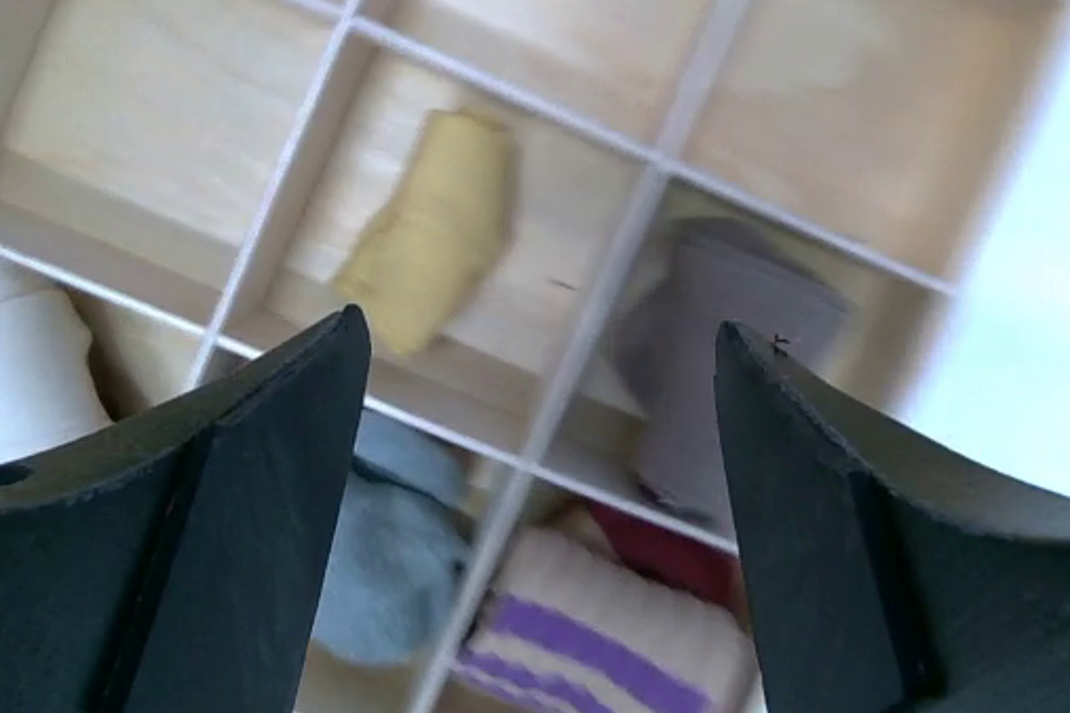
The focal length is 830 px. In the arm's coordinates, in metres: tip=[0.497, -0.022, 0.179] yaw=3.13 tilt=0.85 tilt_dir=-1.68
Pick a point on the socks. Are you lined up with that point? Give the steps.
Socks: at (429, 233)
Spot straight below the gripper: (512, 267)
Gap right in the picture ≈ -0.029 m
Gap up in the picture ≈ 0.013 m
Picture right, in the arm's axes = (cos(yaw), sin(yaw)) = (cos(3.13), sin(3.13)) = (-1.000, 0.012)
Picture up, in the arm's axes = (-sin(yaw), cos(yaw)) = (-0.012, -1.000)
Move = gap right * picture right + gap up * picture up = -0.029 * (-1.000, 0.012) + 0.013 * (-0.012, -1.000) = (0.029, -0.013) m
New position = tip + move = (0.497, -0.022) + (0.029, -0.013) = (0.526, -0.035) m
Length of the move = sqrt(0.029^2 + (-0.013)^2) = 0.032 m
Lined up (within 0.02 m)? 0.032 >= 0.02, so no
